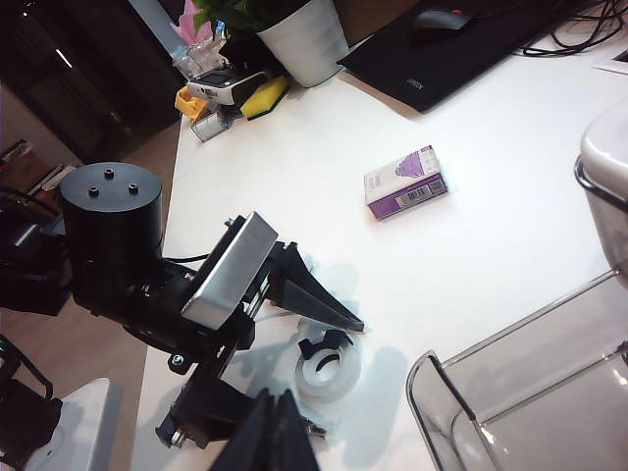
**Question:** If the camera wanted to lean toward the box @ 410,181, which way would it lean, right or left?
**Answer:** Right

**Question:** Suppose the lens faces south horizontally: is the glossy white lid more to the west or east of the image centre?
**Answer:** West

